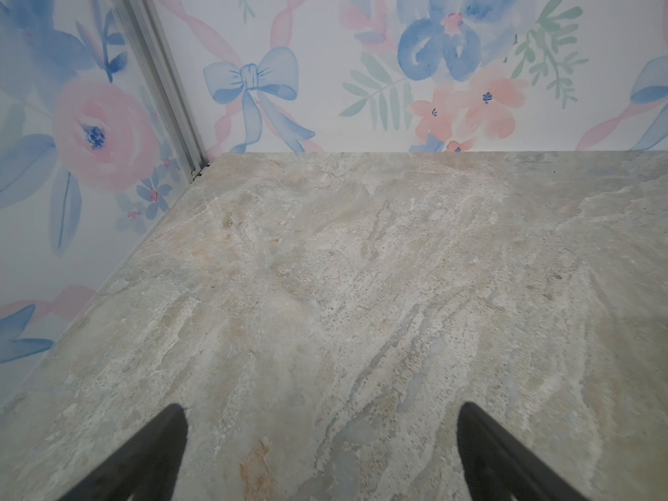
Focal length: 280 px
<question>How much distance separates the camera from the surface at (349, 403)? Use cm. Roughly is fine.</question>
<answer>18 centimeters</answer>
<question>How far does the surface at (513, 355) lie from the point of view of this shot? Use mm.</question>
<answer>200 millimeters</answer>
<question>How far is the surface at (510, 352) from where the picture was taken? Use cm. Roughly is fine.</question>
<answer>20 centimeters</answer>
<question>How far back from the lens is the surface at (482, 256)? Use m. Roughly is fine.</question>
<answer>0.27 meters</answer>
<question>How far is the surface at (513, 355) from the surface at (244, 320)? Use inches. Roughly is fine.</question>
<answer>8 inches</answer>
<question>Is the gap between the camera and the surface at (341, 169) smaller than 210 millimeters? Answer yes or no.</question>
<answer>No</answer>
